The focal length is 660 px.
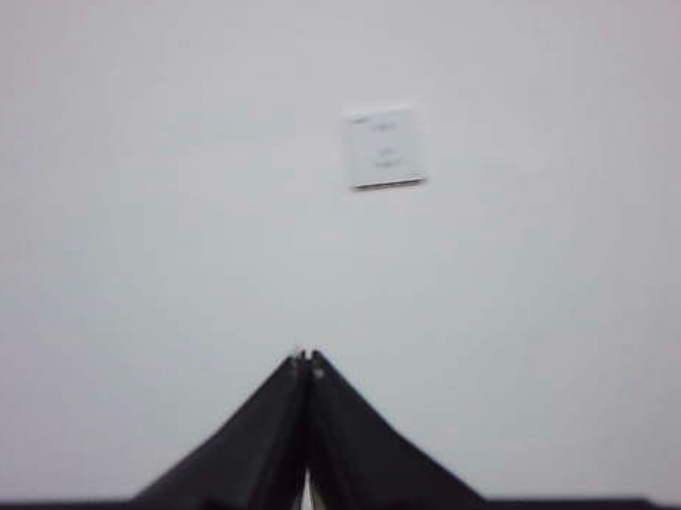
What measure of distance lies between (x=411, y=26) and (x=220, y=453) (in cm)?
75.8

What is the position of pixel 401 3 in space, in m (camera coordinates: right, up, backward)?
(0.072, 0.296, -0.779)

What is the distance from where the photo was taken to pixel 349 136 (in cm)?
78.8

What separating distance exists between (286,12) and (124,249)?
13.65 inches

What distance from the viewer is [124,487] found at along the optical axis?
82.8 centimetres

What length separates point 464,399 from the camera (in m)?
0.825

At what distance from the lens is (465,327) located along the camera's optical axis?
81.4 centimetres

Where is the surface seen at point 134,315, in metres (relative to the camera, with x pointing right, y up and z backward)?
(-0.253, -0.075, -0.806)

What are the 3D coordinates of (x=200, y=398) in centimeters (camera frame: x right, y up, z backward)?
(-17.4, -17.9, -82.0)

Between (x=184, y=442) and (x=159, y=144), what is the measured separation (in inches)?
14.59

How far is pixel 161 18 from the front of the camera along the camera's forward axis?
2.557 feet

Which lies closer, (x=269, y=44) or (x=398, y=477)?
(x=398, y=477)

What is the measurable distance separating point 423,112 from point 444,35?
9.2cm

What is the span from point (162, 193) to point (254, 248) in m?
0.130

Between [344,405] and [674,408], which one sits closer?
[344,405]

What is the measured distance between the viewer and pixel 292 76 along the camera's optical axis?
784mm

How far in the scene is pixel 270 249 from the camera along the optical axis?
800 millimetres

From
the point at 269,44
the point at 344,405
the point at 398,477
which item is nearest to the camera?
the point at 398,477

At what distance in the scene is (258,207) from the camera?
0.795m

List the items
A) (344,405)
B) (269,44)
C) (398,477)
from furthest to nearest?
(269,44)
(344,405)
(398,477)

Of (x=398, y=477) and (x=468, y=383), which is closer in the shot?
(x=398, y=477)

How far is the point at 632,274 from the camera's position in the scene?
807mm

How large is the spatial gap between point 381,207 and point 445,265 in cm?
10.5
